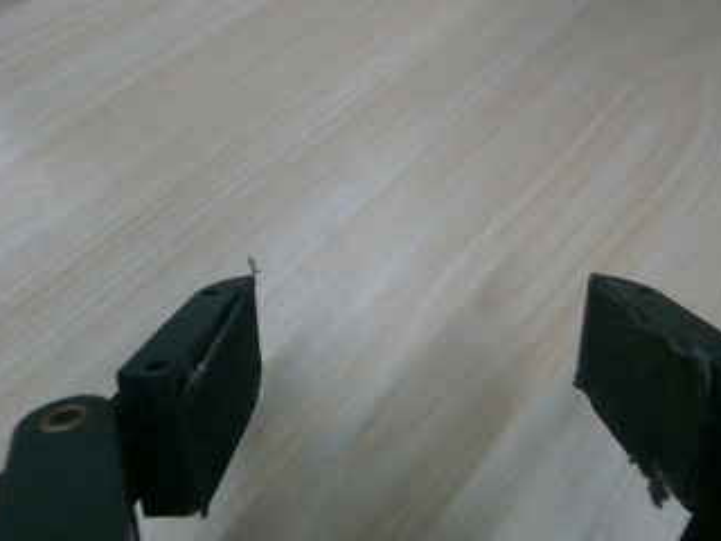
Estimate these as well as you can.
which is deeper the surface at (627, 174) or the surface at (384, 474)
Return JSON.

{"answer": "surface at (627, 174)"}

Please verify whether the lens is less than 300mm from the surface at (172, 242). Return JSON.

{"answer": true}

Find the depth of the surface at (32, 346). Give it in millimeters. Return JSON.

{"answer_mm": 118}

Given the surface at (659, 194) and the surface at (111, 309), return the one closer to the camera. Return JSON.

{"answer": "surface at (111, 309)"}

